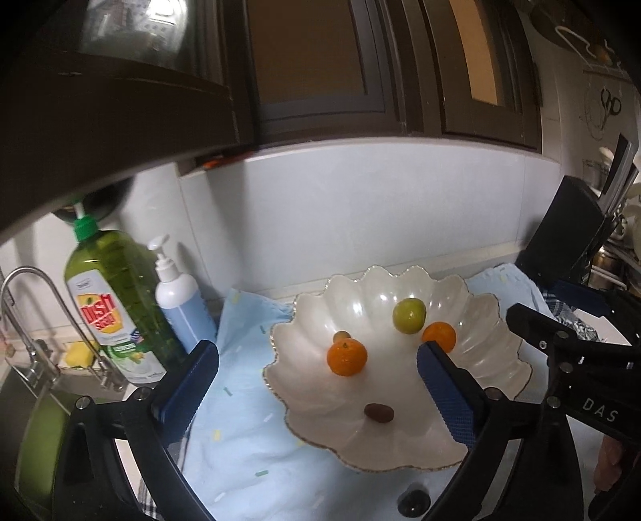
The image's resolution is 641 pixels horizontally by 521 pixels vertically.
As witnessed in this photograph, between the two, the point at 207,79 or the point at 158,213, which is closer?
the point at 207,79

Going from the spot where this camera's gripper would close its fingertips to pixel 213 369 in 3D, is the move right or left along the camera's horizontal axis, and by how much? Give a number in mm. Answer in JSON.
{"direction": "left", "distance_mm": 46}

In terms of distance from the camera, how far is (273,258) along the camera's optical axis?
341 millimetres

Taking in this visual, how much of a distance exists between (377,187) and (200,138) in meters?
0.232

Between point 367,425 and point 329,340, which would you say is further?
point 329,340

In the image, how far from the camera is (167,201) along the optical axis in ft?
0.892

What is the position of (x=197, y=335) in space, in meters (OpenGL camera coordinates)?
(-0.161, -0.085, -0.294)

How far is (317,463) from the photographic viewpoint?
18.6cm

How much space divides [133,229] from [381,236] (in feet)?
1.199

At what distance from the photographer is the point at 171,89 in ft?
0.380

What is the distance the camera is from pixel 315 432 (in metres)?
0.178

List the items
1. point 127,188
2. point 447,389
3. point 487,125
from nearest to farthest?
point 447,389
point 127,188
point 487,125

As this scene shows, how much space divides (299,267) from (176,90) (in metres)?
0.276

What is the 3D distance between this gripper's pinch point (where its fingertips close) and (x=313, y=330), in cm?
18.9

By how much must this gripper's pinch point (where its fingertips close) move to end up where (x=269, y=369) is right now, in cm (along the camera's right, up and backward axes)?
(-4.7, -6.0, -9.3)

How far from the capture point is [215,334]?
0.326m

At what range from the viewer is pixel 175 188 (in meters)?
0.266

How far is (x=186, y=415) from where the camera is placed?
7.0 centimetres

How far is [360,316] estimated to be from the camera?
344mm

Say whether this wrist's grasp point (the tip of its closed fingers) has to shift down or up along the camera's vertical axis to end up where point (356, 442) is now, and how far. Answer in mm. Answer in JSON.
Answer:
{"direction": "down", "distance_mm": 124}

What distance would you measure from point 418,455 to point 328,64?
22.78 inches

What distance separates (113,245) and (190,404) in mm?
244

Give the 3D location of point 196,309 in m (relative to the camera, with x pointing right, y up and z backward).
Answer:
(-0.156, -0.048, -0.286)

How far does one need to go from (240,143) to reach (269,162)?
0.044 metres

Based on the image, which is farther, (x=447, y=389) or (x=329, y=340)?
(x=329, y=340)

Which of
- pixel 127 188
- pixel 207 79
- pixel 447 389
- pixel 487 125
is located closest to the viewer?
pixel 447 389

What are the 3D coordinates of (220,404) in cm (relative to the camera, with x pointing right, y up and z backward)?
(-11.9, -16.2, -25.4)
